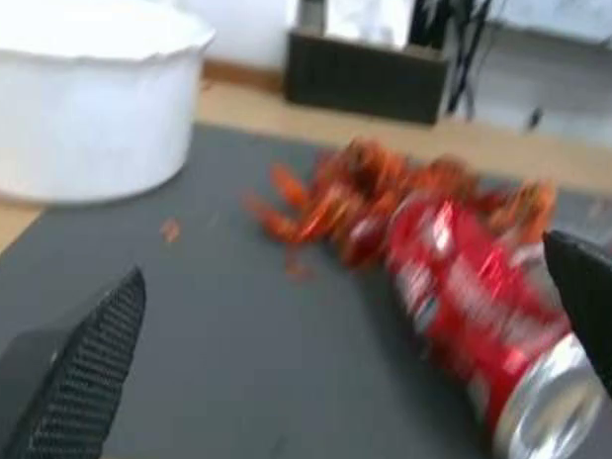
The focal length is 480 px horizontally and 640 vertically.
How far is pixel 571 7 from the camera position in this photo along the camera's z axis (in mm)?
2435

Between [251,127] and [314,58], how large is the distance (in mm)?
143

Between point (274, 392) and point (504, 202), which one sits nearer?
point (274, 392)

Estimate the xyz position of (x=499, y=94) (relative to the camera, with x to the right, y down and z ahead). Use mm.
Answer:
(1130, -591, 2798)

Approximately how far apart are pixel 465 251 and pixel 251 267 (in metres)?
0.14

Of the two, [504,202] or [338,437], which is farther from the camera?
[504,202]

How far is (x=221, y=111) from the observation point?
0.60 metres

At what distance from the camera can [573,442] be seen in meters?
0.21

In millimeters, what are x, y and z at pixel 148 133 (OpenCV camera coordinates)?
(-119, -55, 361)

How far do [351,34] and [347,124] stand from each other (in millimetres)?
119

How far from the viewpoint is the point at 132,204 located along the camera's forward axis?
1.207 feet

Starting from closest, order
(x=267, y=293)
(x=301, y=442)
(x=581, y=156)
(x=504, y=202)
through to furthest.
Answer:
(x=301, y=442) < (x=267, y=293) < (x=504, y=202) < (x=581, y=156)

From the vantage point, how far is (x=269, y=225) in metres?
0.35

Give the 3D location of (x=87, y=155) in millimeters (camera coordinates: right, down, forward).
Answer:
(-155, -39, 338)

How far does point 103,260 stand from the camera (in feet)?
1.00

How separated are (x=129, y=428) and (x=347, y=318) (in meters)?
0.14

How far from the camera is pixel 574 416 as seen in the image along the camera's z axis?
20.8cm

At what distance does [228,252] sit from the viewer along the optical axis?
334 mm

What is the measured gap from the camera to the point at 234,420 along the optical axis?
221 mm

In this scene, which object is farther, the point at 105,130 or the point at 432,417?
the point at 105,130

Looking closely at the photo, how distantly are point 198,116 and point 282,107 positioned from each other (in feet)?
0.45

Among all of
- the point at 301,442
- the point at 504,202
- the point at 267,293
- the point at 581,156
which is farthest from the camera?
the point at 581,156

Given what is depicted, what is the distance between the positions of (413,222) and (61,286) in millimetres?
212
